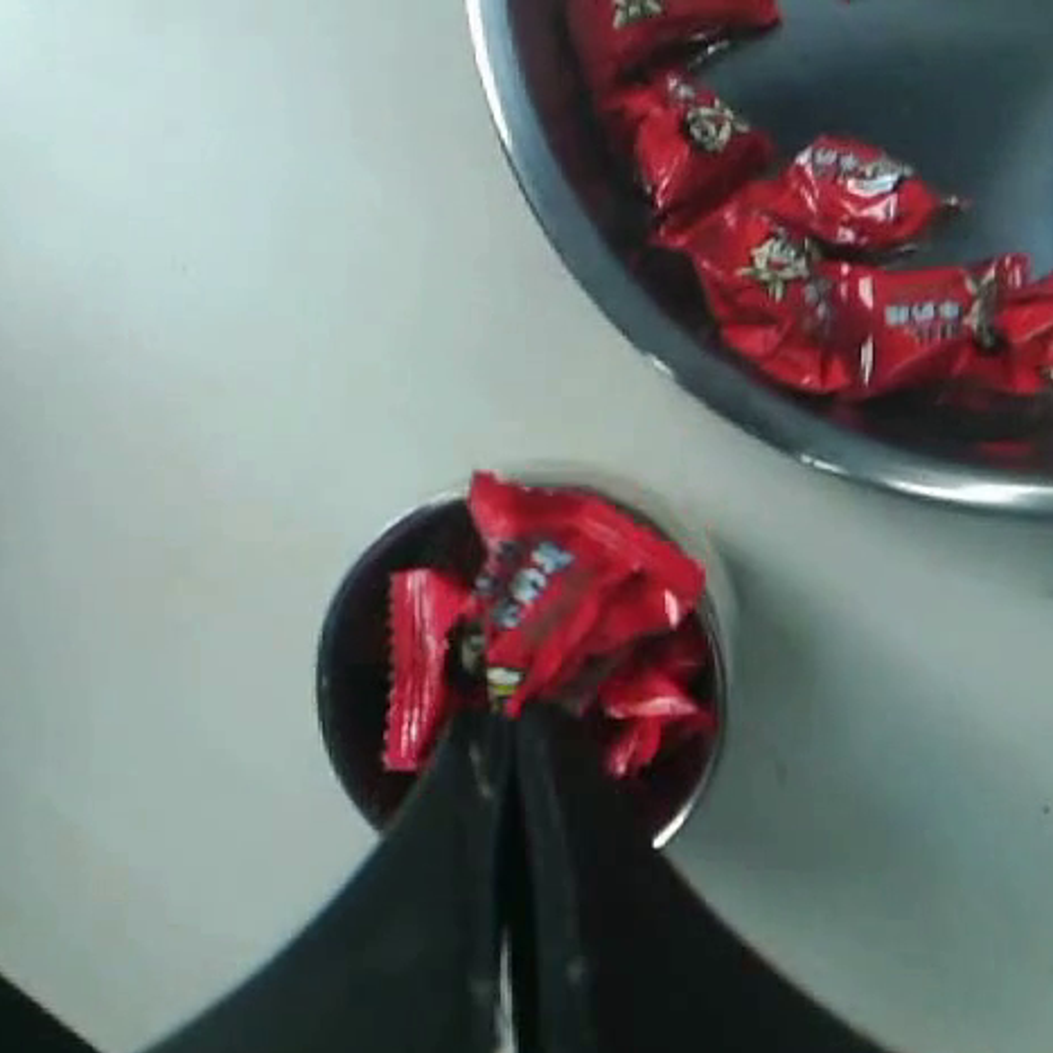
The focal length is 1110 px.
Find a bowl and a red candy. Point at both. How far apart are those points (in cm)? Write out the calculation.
Bowl: pixel (1024, 107), depth: about 23.5 cm
Red candy: pixel (688, 145), depth: about 22.5 cm
Difference in the image plane: about 7.2 cm
Depth difference = 23.5 - 22.5 = 1.0 cm
Total distance = sqrt(difference in the image plane^2 + depth difference^2) = sqrt(7.2^2 + 1.0^2) = 7.3 cm
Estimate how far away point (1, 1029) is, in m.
0.277
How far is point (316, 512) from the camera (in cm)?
26.2
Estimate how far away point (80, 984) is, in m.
0.274
